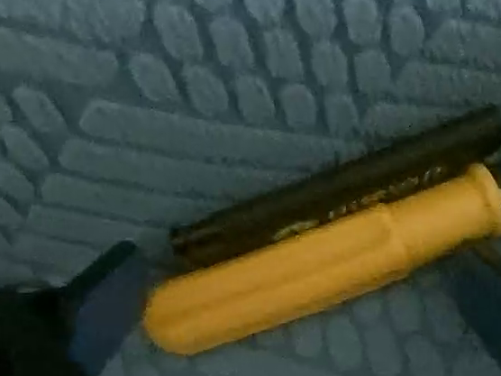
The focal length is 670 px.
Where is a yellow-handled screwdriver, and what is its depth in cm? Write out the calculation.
Location: (317, 270)
Edge pixels: (409, 196), (433, 260)
Size in the image = √((433 - 409)² + (260 - 196)²) = 68 px
Actual size ≈ 1.7 cm
Depth = focal length × actual size / size in the image = 670 × 1.7 / 68 = 16.8 cm
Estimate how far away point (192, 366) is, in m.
0.17
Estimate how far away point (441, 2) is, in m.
0.14
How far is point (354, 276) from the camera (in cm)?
15.4
